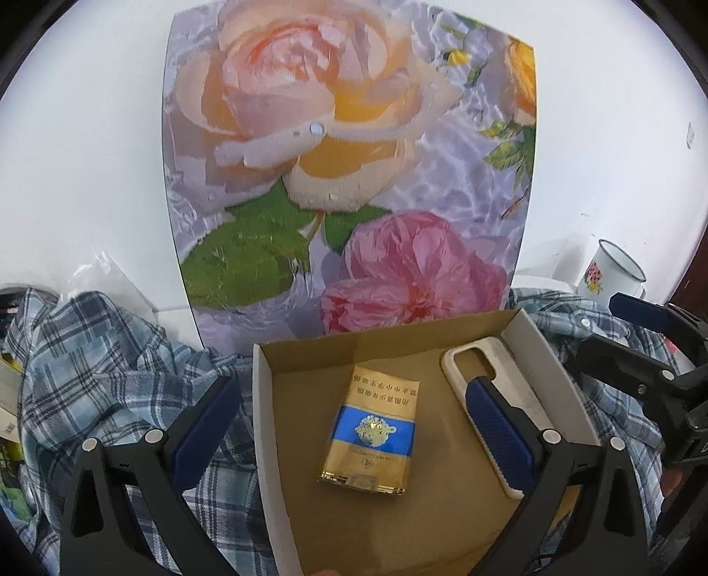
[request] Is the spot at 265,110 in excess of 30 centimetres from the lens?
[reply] no
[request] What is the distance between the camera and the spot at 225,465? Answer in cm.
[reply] 15 centimetres
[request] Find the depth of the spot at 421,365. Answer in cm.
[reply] 22 centimetres
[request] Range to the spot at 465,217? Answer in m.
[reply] 0.19 metres
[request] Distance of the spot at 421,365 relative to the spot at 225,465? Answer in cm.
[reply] 17 centimetres
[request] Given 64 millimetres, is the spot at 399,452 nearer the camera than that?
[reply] no
